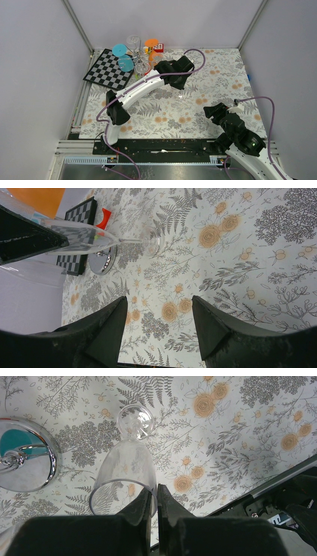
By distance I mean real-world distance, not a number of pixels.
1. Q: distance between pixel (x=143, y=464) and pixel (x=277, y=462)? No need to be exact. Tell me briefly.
The 3D distance between pixel (x=143, y=464) and pixel (x=277, y=462) comes to 370 mm.
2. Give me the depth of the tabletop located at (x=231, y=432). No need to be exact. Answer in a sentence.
Along the camera's viewing axis, the tabletop located at (x=231, y=432) is 342 mm out.
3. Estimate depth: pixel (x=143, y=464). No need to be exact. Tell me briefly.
The camera depth at pixel (x=143, y=464) is 148 mm.
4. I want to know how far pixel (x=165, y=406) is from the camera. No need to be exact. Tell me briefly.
From the lens, pixel (x=165, y=406) is about 315 mm away.
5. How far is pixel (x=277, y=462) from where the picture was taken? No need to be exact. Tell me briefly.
The image puts pixel (x=277, y=462) at a depth of 374 mm.
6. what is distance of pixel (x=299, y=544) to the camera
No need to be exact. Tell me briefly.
Looking through the camera, pixel (x=299, y=544) is about 451 mm away.
